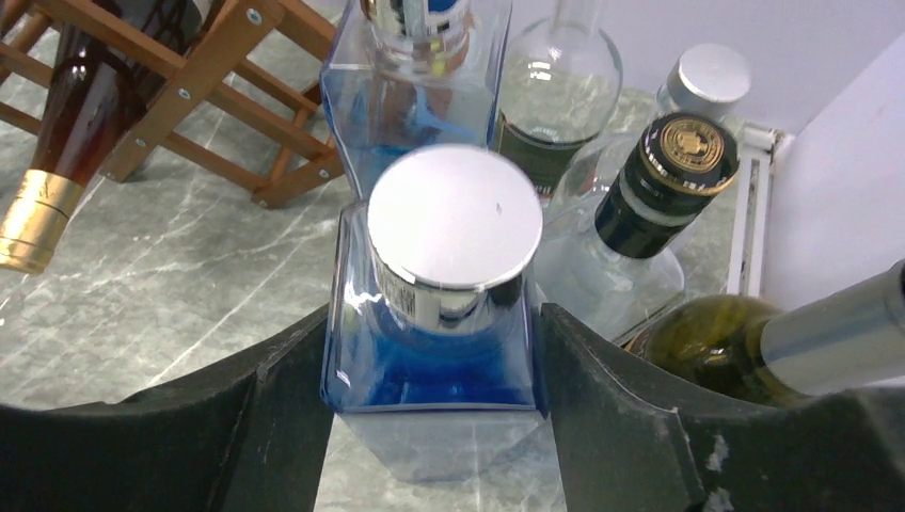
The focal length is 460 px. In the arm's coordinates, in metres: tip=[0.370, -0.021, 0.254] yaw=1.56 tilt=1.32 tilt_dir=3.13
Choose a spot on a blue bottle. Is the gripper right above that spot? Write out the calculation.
Blue bottle: at (453, 219)
Going straight down, the gripper lands at: (443, 311)
Offset right in the image ≈ 0.004 m
Offset up in the image ≈ 0.001 m
Image right, in the arm's axes = (cos(yaw), sin(yaw)) = (cos(1.56), sin(1.56)) = (0.011, 1.000)
Image up, in the arm's axes = (-sin(yaw), cos(yaw)) = (-1.000, 0.011)
Move = offset right × image right + offset up × image up = 0.004 × (0.011, 1.000) + 0.001 × (-1.000, 0.011) = (-0.001, 0.004) m
Goal = tip + move = (0.370, -0.021) + (-0.001, 0.004) = (0.369, -0.017) m
Length of the move = √((-0.001)² + 0.004²) = 0.004 m
Lined up (within 0.02 m)? 0.004 < 0.02, so yes
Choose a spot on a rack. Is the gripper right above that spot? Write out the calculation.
Rack: at (183, 80)
Going straight down, the gripper lands at: (443, 311)
Offset right in the image ≈ -0.169 m
Offset up in the image ≈ 0.176 m
Image right, in the arm's axes = (cos(yaw), sin(yaw)) = (cos(1.56), sin(1.56)) = (0.011, 1.000)
Image up, in the arm's axes = (-sin(yaw), cos(yaw)) = (-1.000, 0.011)
Move = offset right × image right + offset up × image up = -0.169 × (0.011, 1.000) + 0.176 × (-1.000, 0.011) = (-0.178, -0.167) m
Goal = tip + move = (0.370, -0.021) + (-0.178, -0.167) = (0.192, -0.188) m
Length of the move = √((-0.178)² + (-0.167)²) = 0.244 m
Lined up (within 0.02 m)? 0.244 ≥ 0.02, so no
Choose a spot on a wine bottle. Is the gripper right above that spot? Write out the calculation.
Wine bottle: at (91, 118)
Going straight down, the gripper lands at: (443, 311)
Offset right in the image ≈ -0.241 m
Offset up in the image ≈ 0.166 m
Image right, in the arm's axes = (cos(yaw), sin(yaw)) = (cos(1.56), sin(1.56)) = (0.011, 1.000)
Image up, in the arm's axes = (-sin(yaw), cos(yaw)) = (-1.000, 0.011)
Move = offset right × image right + offset up × image up = -0.241 × (0.011, 1.000) + 0.166 × (-1.000, 0.011) = (-0.169, -0.239) m
Goal = tip + move = (0.370, -0.021) + (-0.169, -0.239) = (0.201, -0.260) m
Length of the move = √((-0.169)² + (-0.239)²) = 0.293 m
Lined up (within 0.02 m)? 0.293 ≥ 0.02, so no
